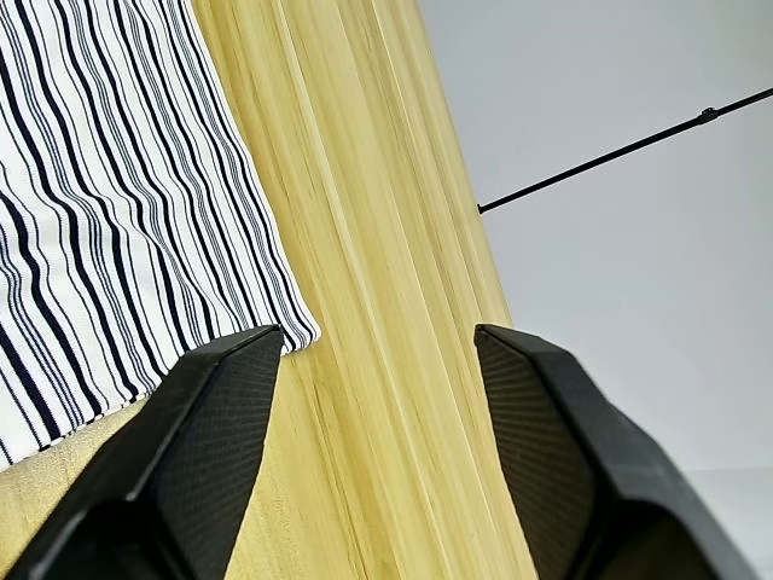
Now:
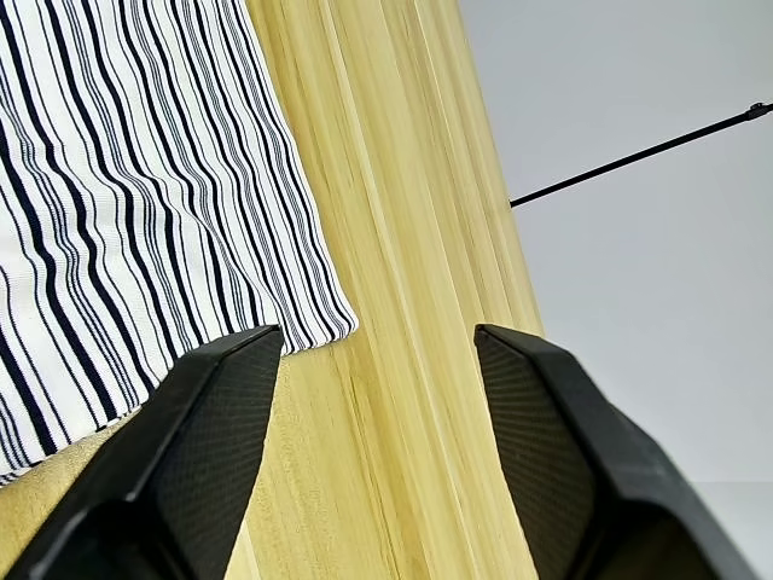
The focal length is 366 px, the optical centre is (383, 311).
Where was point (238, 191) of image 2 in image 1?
[191, 206]
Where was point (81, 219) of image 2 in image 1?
[23, 241]
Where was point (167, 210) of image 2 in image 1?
[113, 228]
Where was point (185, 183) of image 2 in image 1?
[133, 200]
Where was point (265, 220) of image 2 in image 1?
[220, 234]
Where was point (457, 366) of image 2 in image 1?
[426, 370]
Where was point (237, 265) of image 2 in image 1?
[190, 279]
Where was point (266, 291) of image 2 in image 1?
[222, 305]
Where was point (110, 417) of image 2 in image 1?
[53, 436]
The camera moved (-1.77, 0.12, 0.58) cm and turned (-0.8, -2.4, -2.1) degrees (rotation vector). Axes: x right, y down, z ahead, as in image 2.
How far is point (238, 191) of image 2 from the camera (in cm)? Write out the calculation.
Same point in image 1: (191, 206)
Lens distortion: small
With the camera's turn undone = (191, 206) rotated by (0.8, 2.4, 2.1) degrees = (213, 196)
Shift in x = 213 − 238 = -25 px
Pixels from centre = 213 − 383 = -170 px
Depth = (focal length × move right − pixels from centre × move ahead) ÷ shift = (366 × (-1.77) − (-170) × 0.58) ÷ (-25) = (-647.82 − (-98.6)) ÷ (-25) = -549.22 ÷ (-25) = 22.0 cm
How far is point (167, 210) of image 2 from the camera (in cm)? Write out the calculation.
Same point in image 1: (113, 228)
Lens distortion: small
With the camera's turn undone = (113, 228) rotated by (0.8, 2.4, 2.1) degrees = (138, 216)
Shift in x = 138 − 167 = -29 px
Pixels from centre = 138 − 383 = -245 px
Depth = (focal length × move right − pixels from centre × move ahead) ÷ shift = (366 × (-1.77) − (-245) × 0.58) ÷ (-29) = (-647.82 − (-142.1)) ÷ (-29) = -505.72 ÷ (-29) = 17.4 cm
